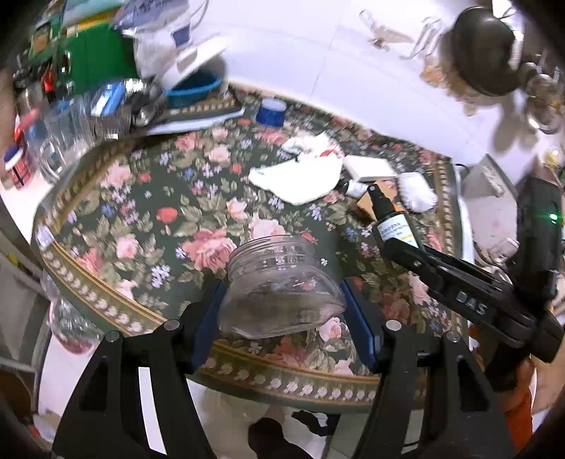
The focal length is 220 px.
Question: Depth estimate for the point at (376,381), please.
Options: 40 cm | 10 cm | 19 cm | 81 cm
Answer: 19 cm

Question: From this vantage point, how far off is the point at (338,273)?
Options: 27 cm | 62 cm | 41 cm | 94 cm
Answer: 27 cm

Question: I need to know which of the point at (150,203) and the point at (205,115) is farther from the camera.
Options: the point at (150,203) | the point at (205,115)
Answer: the point at (205,115)

Question: From this vantage point, how far off is the point at (210,158)?
Options: 270 cm | 66 cm | 133 cm | 32 cm
Answer: 32 cm

Question: Estimate the camera's range to the point at (131,194).
Options: 25 cm | 16 cm
Answer: 25 cm

Question: Please tell me the depth of the point at (364,307) as seen from the camera.
Options: 2 cm | 8 cm | 4 cm | 1 cm
Answer: 8 cm

Question: How far do you reckon the point at (210,158) is from the point at (376,381)?
Options: 23 cm | 39 cm | 66 cm | 14 cm
Answer: 39 cm

Question: Let me check the distance from the point at (364,307) to the point at (150,203).
Options: 82 cm | 140 cm | 48 cm | 28 cm
Answer: 28 cm

